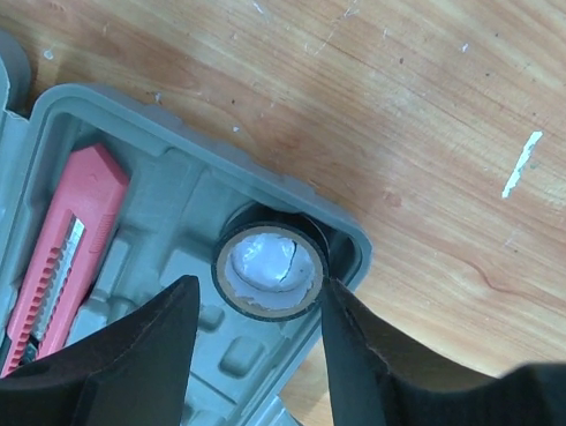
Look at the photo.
The surface at (200, 364) — depth? I need it in cm. 19.6
Tell me how far into the scene the surface at (537, 367) sits, measured from the camera. I need it in cm. 3.4
Now determine: the surface at (172, 273) or the surface at (123, 105), which is farther from the camera? surface at (172, 273)
In the actual world, the surface at (362, 406) is how far from the surface at (200, 364)? I need it in cm. 13.1
For this image, determine the depth of the surface at (277, 289). I need it in cm. 16.7
Find the depth of the surface at (277, 293). I need it in cm. 16.7
